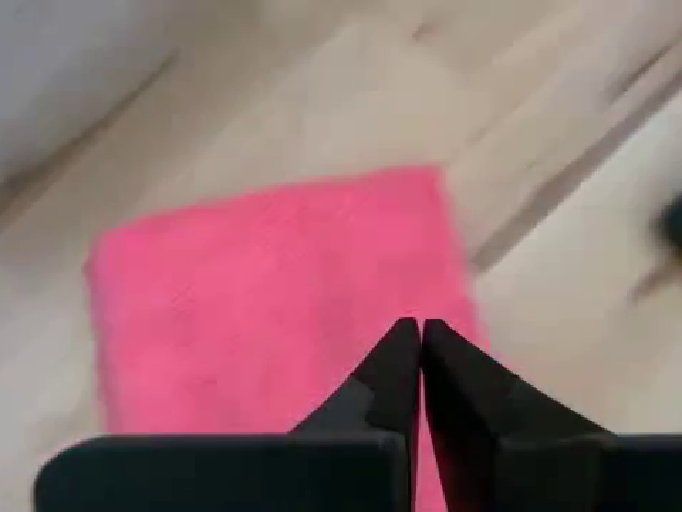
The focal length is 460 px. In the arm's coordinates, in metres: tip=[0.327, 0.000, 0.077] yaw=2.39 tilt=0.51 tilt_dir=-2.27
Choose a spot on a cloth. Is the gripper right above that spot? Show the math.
Cloth: pixel (277, 297)
Spot straight below the gripper: (411, 338)
Offset right in the image ≈ -0.060 m
Offset up in the image ≈ 0.019 m
Image right, in the arm's axes = (cos(yaw), sin(yaw)) = (cos(2.39), sin(2.39)) = (-0.731, 0.683)
Image up, in the arm's axes = (-sin(yaw), cos(yaw)) = (-0.683, -0.731)
Move = offset right × image right + offset up × image up = -0.060 × (-0.731, 0.683) + 0.019 × (-0.683, -0.731) = (0.031, -0.055) m
Goal = tip + move = (0.327, 0.000) + (0.031, -0.055) = (0.358, -0.055) m
Length of the move = √(0.031² + (-0.055)²) = 0.063 m
Lined up (within 0.02 m)? 0.063 ≥ 0.02, so no
